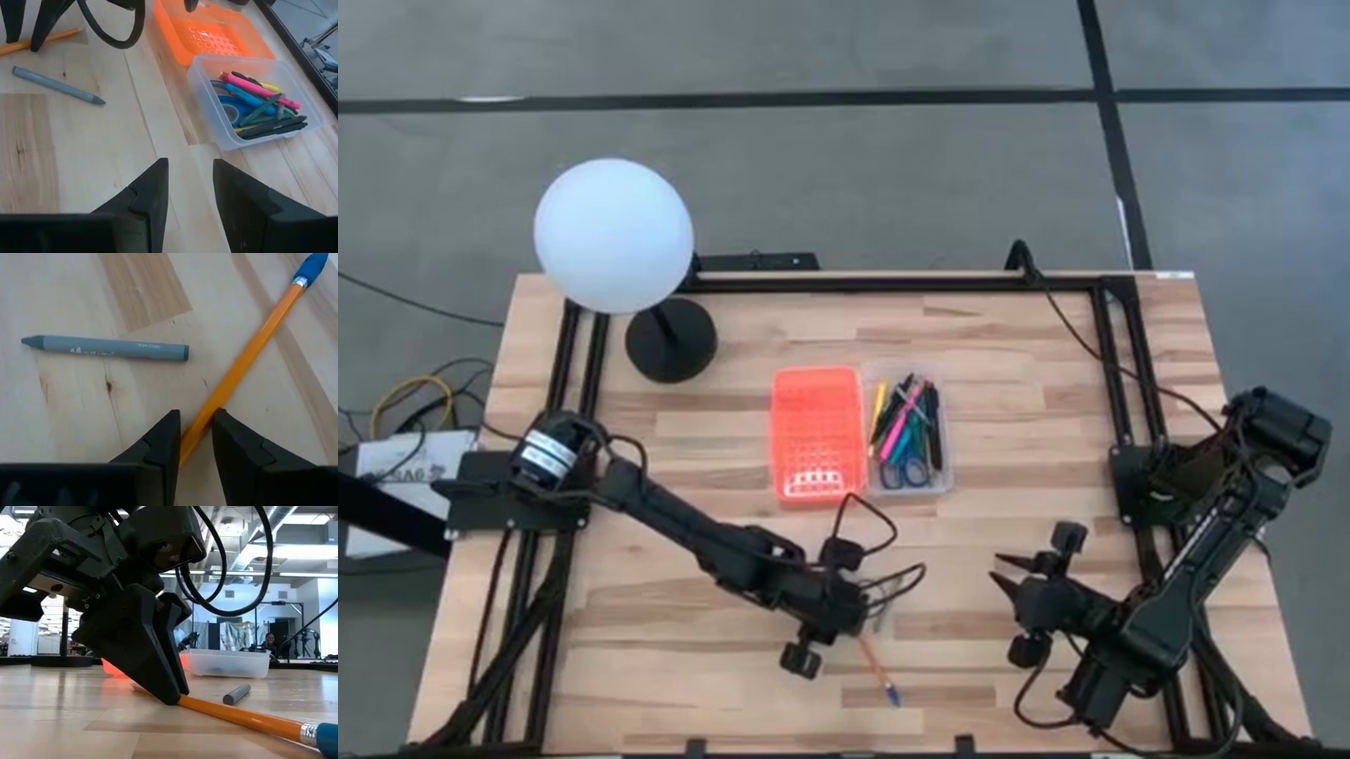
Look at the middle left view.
depth of the grey crayon near (105, 348)

90 mm

the depth at the point at (218, 460)?

90 mm

The grey crayon near (105, 348) is how far from the point at (59, 420)?

33 mm

is the camera less than 220 mm away from the point at (157, 381)

yes

How far away does the orange pencil near (253, 344) sit from the point where this was shot?

90 mm

Camera-to-point at (30, 434) range?

88 mm

